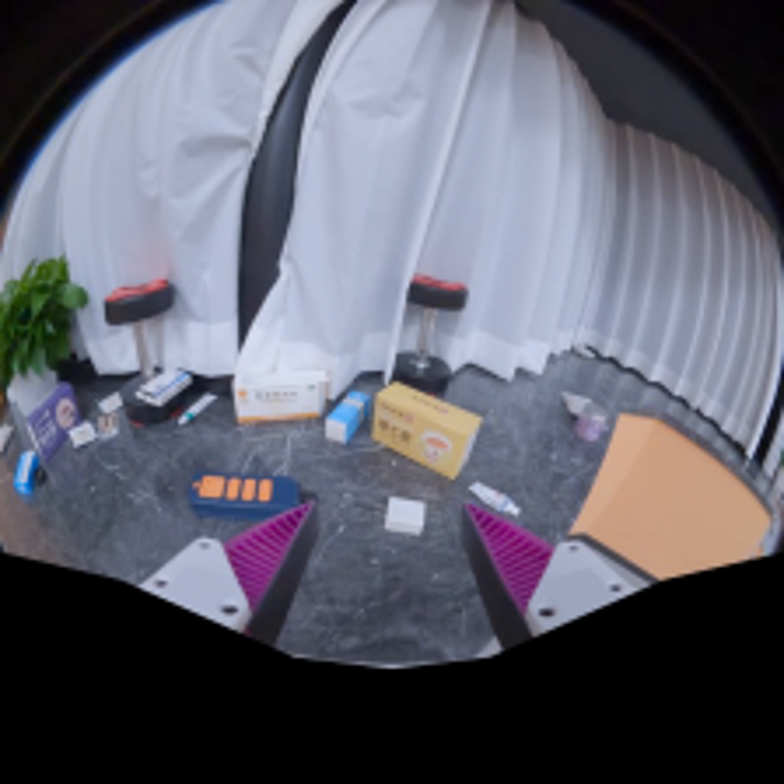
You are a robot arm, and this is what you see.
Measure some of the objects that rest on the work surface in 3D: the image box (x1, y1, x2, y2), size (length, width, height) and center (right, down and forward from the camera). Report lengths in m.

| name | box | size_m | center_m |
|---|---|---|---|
| dark blue power strip | [189, 472, 301, 522] | [0.161, 0.059, 0.035] | [-0.207, 0.152, 0.375] |
| white small box | [385, 497, 424, 536] | [0.049, 0.044, 0.024] | [0.017, 0.176, 0.408] |

